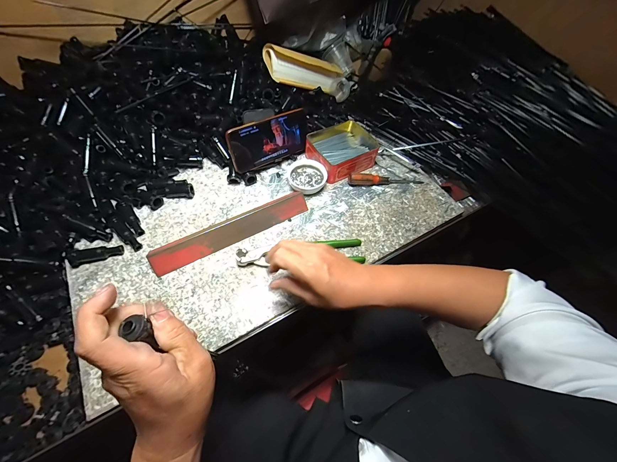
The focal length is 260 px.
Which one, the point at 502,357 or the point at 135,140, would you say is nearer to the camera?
the point at 502,357

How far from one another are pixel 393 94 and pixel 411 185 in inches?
7.88

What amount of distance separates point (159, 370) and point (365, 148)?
1.679 feet

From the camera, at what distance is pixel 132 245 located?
40.9 centimetres

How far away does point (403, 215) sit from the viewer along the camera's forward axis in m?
0.488

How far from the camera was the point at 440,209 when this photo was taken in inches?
19.69

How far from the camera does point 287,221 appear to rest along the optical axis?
46.1 cm

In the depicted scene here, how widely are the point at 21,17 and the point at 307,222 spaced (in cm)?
59.2

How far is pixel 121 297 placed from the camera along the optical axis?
371 mm

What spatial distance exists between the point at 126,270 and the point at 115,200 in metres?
0.144

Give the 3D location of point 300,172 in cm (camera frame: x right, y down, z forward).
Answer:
(-1.6, -11.4, 51.9)

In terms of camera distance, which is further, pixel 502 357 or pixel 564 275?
pixel 564 275

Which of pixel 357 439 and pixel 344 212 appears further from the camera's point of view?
pixel 344 212

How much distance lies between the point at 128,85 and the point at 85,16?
0.460 feet

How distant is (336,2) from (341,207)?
0.522 meters

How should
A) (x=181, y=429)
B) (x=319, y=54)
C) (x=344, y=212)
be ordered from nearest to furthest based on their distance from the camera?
(x=181, y=429) < (x=344, y=212) < (x=319, y=54)

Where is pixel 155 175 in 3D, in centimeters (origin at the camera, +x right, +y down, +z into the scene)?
(-27.3, -10.0, 47.2)

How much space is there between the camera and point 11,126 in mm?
454

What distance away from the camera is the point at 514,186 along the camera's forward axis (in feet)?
1.604

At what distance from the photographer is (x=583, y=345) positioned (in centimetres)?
22.7

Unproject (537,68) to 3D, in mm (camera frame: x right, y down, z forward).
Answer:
(457, -324, 526)

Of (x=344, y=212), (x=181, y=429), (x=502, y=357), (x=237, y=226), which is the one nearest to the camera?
(x=181, y=429)

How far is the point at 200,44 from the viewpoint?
1.677ft
